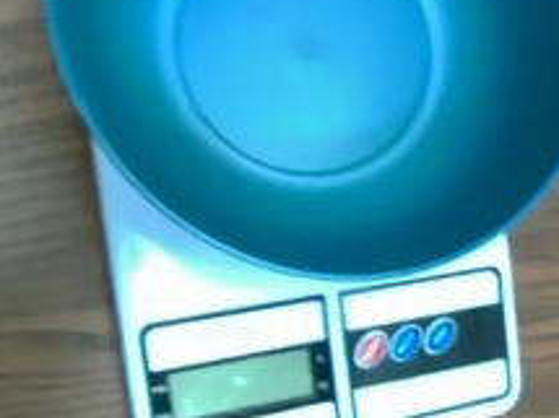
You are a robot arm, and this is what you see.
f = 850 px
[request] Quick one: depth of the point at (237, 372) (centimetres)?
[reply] 31.6 cm.
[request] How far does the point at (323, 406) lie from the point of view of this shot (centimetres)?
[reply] 32.2 cm.
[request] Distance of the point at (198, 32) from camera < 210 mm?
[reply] No.
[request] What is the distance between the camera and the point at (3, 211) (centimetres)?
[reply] 32.6 cm.
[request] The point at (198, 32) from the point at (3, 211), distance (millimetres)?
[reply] 97 mm.
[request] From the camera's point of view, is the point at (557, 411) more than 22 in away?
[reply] No.
